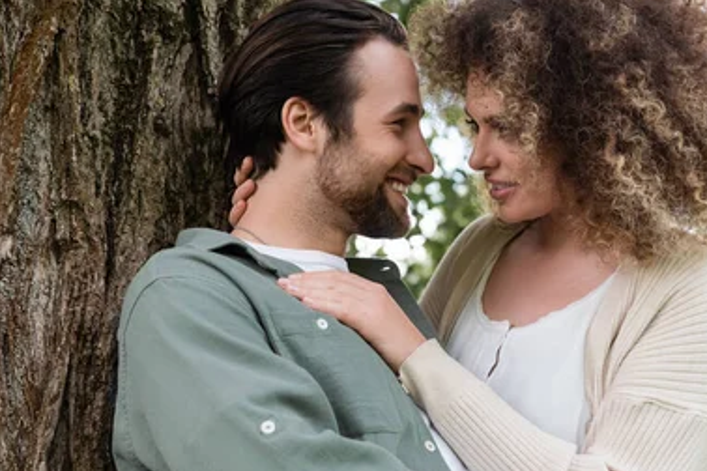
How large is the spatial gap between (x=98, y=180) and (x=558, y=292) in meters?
1.02

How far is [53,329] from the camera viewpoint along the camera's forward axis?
7.93 feet

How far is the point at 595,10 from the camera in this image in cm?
280

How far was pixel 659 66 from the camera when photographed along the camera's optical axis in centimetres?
277

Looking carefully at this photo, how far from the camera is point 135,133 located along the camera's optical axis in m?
2.69

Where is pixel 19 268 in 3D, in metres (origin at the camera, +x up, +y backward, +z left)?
(-0.06, -2.41, 0.64)

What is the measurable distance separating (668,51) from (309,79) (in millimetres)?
803

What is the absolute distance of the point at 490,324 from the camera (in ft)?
9.15

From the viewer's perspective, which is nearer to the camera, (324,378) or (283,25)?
(324,378)

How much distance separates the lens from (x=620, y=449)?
2.36m

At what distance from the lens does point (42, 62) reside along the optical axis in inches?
100

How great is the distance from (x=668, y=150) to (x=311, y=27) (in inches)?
33.7

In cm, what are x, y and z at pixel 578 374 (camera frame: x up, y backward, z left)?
(-29, -257, -46)

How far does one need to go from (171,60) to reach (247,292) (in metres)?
0.74

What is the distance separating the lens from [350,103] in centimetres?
287

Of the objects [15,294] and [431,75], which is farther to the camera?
[431,75]

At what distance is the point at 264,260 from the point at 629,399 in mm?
763

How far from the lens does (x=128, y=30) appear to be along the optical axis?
2.74m

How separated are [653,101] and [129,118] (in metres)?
1.12

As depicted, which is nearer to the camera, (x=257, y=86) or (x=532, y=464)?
(x=532, y=464)

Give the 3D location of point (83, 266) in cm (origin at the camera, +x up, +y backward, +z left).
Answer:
(-6, -250, 54)
